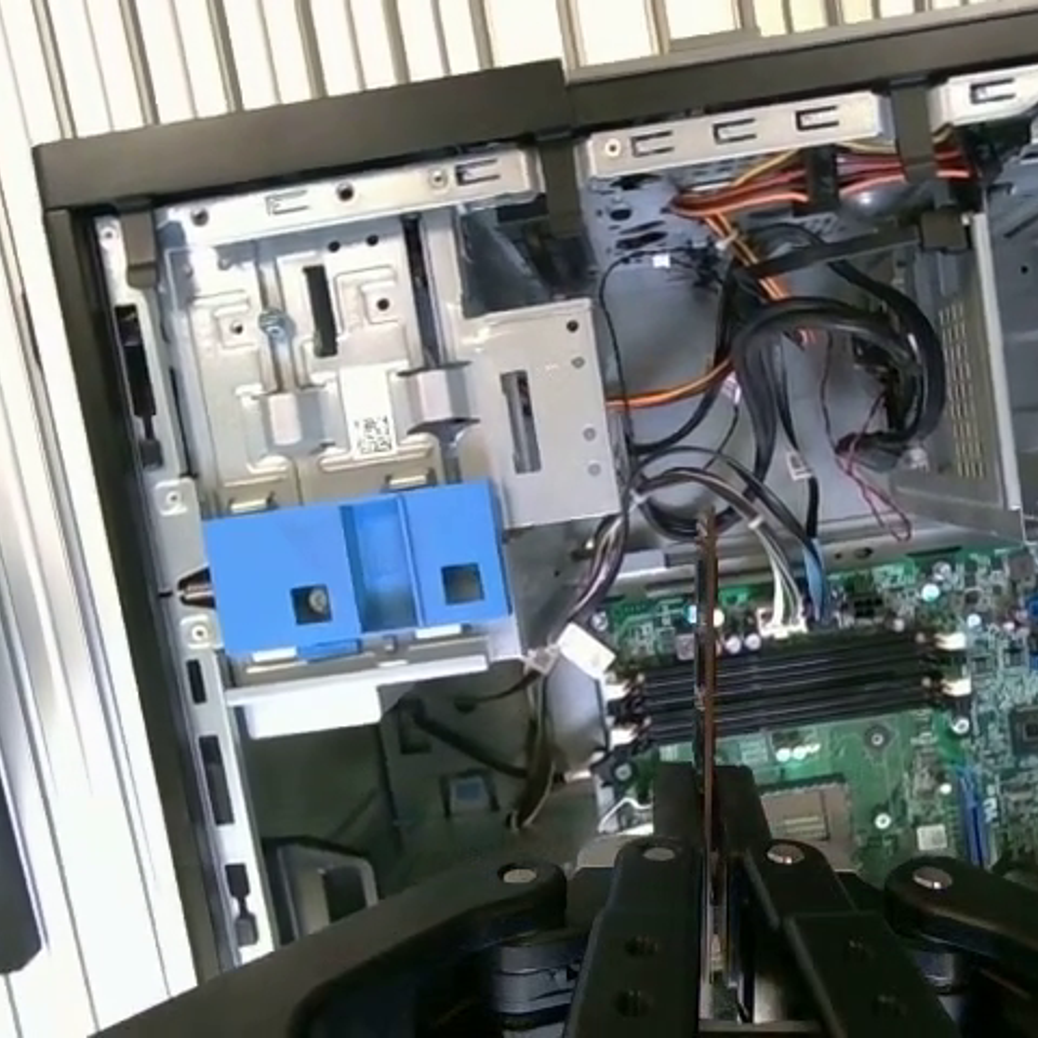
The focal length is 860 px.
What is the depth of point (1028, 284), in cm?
38.4
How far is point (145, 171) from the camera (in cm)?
22.3
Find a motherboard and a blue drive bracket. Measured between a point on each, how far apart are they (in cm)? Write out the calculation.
Motherboard: pixel (950, 714), depth ≈ 38.9 cm
Blue drive bracket: pixel (310, 578), depth ≈ 23.6 cm
Offset in the image plane ≈ 24.4 cm
Depth offset = 38.9 − 23.6 = 15.3 cm
Total distance = √(offset in the image plane² + depth offset²) = √(24.4² + 15.3²) = 28.8 cm
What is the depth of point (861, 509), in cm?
39.3
